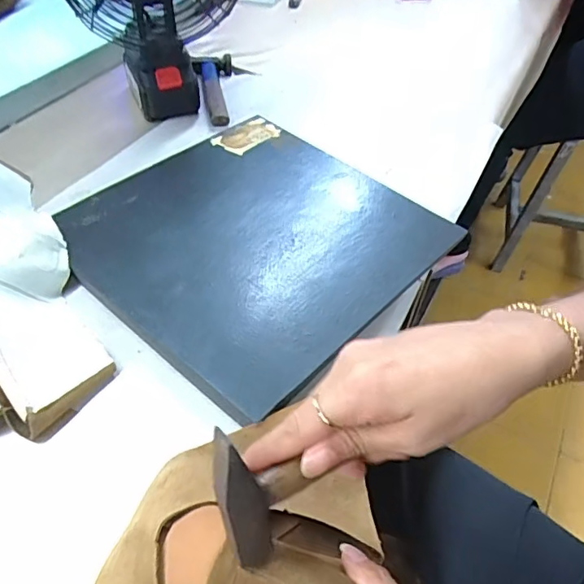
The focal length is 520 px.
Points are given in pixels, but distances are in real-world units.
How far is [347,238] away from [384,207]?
0.210 ft

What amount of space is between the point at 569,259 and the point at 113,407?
4.790 feet

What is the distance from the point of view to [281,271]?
1.593 ft

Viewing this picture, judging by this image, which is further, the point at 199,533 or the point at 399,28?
the point at 399,28

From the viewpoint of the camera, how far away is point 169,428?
1.453ft

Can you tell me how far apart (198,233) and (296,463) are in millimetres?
301

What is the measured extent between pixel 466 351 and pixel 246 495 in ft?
0.414

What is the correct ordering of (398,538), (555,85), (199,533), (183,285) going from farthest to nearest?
(555,85) → (398,538) → (183,285) → (199,533)

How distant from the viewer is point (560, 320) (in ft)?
0.885

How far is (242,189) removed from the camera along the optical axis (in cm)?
56.1

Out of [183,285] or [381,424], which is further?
[183,285]

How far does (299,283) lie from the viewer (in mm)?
477

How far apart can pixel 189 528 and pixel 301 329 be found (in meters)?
0.198

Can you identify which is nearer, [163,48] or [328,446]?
[328,446]

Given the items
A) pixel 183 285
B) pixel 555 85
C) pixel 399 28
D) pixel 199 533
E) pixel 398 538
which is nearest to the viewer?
pixel 199 533

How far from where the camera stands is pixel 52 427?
388 mm

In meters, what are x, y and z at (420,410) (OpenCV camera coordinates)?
(0.060, 0.055, 0.246)

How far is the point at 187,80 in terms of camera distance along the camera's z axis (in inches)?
25.65

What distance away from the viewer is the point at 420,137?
140.0 centimetres

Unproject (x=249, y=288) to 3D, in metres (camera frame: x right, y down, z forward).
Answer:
(-0.039, -0.003, 0.476)

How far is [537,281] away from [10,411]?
4.824ft

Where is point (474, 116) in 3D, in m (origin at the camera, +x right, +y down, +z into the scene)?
(0.473, -0.454, 1.360)

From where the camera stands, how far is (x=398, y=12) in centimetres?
100.3
